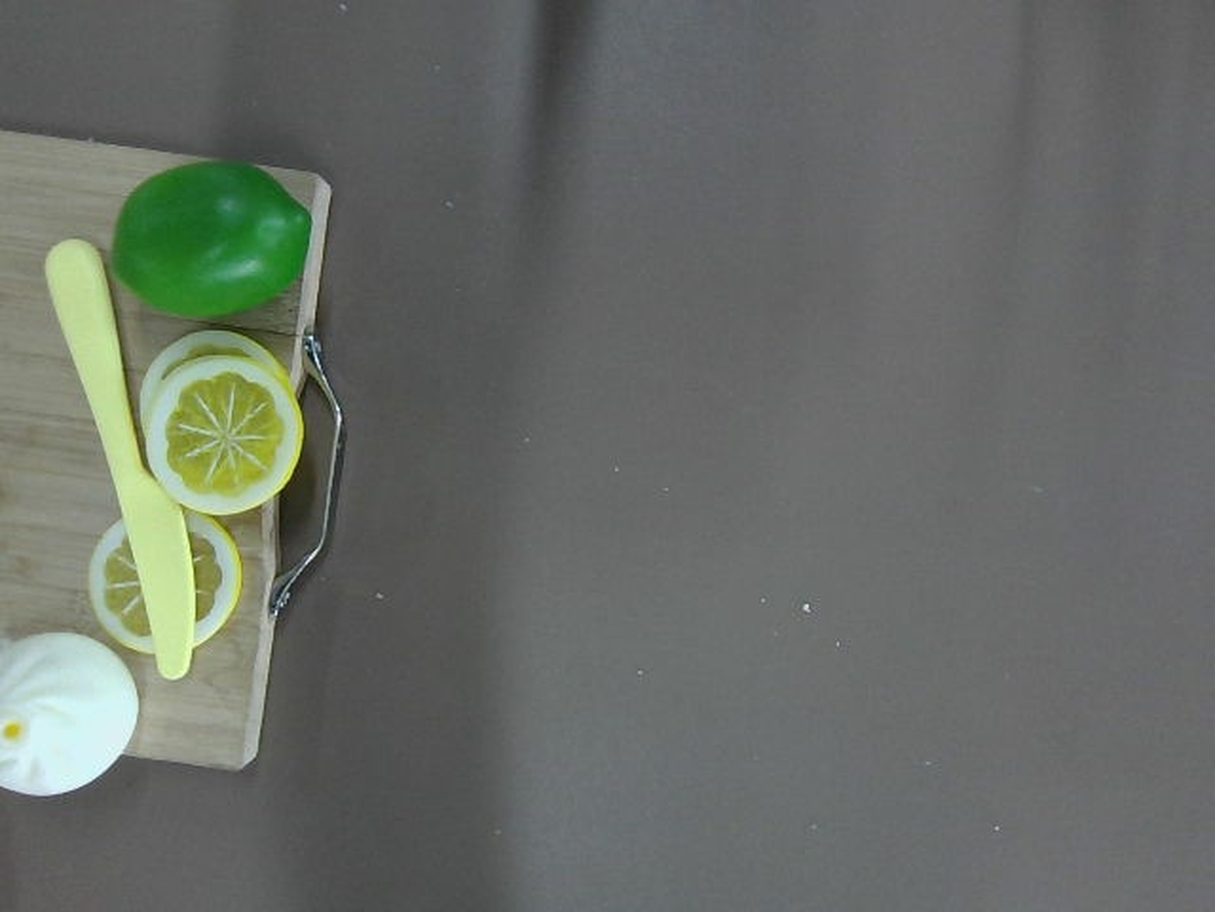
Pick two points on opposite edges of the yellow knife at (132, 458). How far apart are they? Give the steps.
Real span ≈ 16.7 cm
Endpoints: (69, 239), (189, 657)
Span in the image = sqrt((189 - 69)^2 + (657 - 239)^2) = 435 px
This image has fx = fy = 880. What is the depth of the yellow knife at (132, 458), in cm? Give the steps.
Distance = focal length * real span / span in the image = 880 * 16.7 / 435 = 33.8 cm
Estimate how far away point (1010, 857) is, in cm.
36.9
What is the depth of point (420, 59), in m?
0.361
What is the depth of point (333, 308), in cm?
36.1
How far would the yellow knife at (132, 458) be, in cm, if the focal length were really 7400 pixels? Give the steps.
Distance = focal length * real span / span in the image = 7400 * 16.7 / 435 = 284.1 cm
